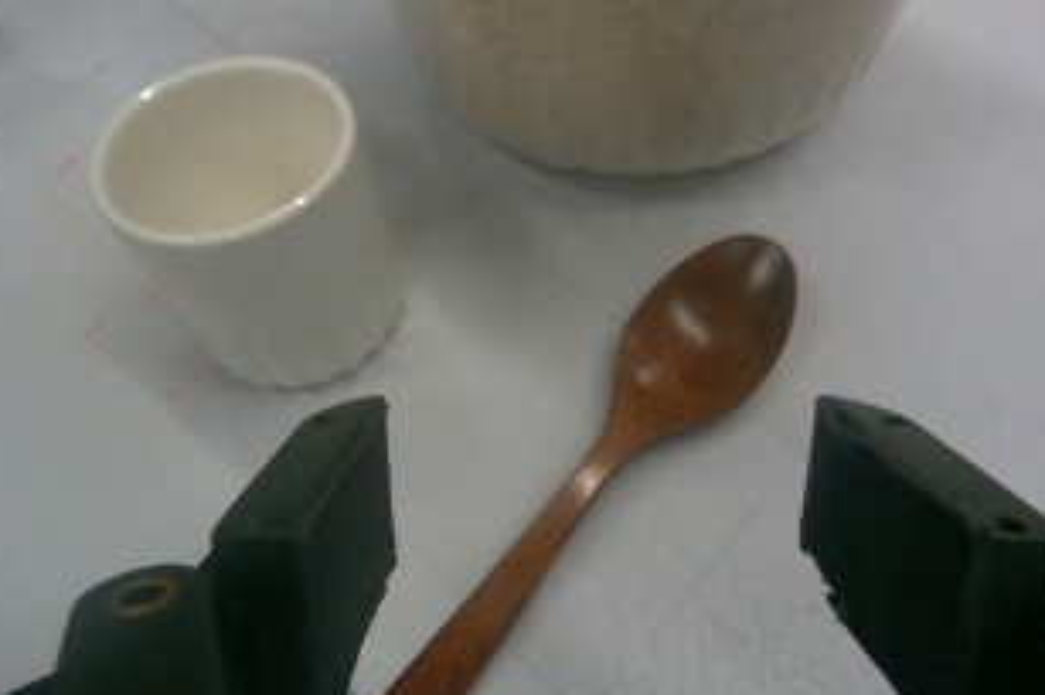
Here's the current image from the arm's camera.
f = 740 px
- the small white cup near [236, 195] physical width (inches): 2.3
- estimated 3D distance, the spoon near [706, 332] to the small white cup near [236, 195] (inches): 5.6
